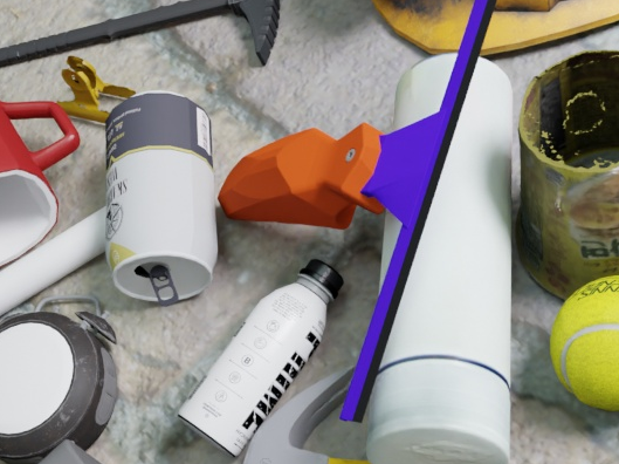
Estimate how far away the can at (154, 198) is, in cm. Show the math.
Opposite edges: (162, 91), (160, 305)
Actual span ≈ 12.6 cm
Span in the image = √((162 − 160)² + (305 − 91)²) = 214 px
Focal length ≈ 1070 px
Depth = focal length × actual span / span in the image = 1070 × 12.6 / 214 = 63.0 cm
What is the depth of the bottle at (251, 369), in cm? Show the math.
Opposite edges: (331, 266), (206, 436)
Actual span ≈ 11.6 cm
Span in the image = √((331 − 206)² + (436 − 266)²) = 211 px
Depth = focal length × actual span / span in the image = 1070 × 11.6 / 211 = 58.8 cm
